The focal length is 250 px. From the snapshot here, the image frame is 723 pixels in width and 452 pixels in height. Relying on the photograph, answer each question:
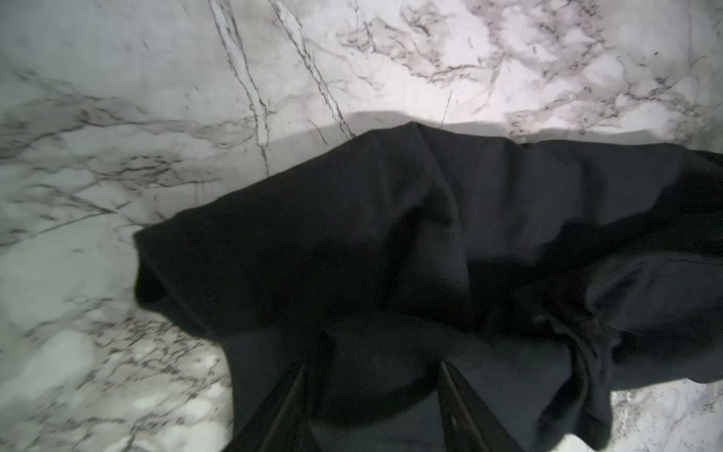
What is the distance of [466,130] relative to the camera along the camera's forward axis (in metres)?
0.159

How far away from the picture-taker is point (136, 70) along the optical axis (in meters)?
0.111

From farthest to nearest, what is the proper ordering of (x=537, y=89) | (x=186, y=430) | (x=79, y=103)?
(x=537, y=89)
(x=186, y=430)
(x=79, y=103)

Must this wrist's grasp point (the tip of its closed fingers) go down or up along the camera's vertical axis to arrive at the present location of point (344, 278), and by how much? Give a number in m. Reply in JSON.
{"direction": "up", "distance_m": 0.027}

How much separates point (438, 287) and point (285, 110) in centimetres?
11.8

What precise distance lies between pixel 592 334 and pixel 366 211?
0.440ft

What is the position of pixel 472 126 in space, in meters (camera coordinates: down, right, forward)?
(-0.061, 0.065, 0.159)

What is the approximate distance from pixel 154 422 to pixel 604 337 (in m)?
0.234

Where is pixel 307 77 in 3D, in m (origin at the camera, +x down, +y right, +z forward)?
(-0.074, -0.032, 0.131)

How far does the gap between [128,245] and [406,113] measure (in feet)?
0.502

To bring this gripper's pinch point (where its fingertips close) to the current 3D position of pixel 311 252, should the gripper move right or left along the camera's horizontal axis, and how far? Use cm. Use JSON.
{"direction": "left", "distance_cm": 2.9}

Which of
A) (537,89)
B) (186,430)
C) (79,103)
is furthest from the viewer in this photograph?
(537,89)

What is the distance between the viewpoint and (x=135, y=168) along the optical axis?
0.114 meters

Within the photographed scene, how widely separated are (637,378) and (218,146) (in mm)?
275

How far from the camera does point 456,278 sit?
137mm

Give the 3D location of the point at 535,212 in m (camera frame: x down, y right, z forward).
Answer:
(-0.011, 0.105, 0.160)

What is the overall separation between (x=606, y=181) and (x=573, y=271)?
0.068m

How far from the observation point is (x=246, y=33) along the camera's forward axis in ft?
0.401

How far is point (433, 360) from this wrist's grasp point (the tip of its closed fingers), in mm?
25

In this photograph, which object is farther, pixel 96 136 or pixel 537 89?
pixel 537 89

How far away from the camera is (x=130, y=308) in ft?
0.386

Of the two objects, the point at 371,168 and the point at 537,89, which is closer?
the point at 371,168

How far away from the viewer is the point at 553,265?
0.167 metres

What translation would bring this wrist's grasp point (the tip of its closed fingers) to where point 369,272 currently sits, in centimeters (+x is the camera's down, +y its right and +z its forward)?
(-2.9, 0.0, 4.0)

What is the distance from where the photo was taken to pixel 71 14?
0.104m

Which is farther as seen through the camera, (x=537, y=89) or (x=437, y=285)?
(x=537, y=89)

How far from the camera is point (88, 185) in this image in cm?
11.0
